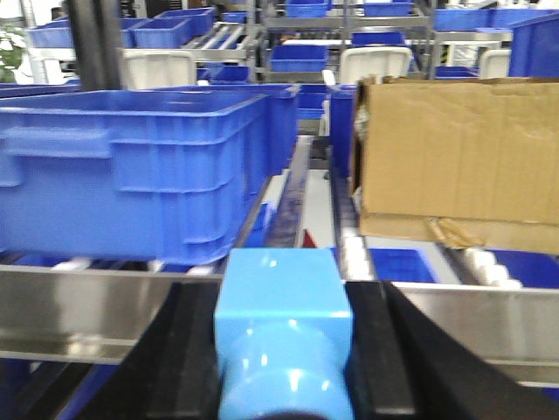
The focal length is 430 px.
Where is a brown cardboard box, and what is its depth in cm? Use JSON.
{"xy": [454, 157], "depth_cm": 48.8}
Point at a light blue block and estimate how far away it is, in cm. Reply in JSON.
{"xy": [281, 310], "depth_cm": 9.4}
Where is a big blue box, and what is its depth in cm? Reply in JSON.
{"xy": [132, 175], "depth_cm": 44.9}
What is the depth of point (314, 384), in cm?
8.2
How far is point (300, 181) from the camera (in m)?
0.76
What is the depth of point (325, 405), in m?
0.08
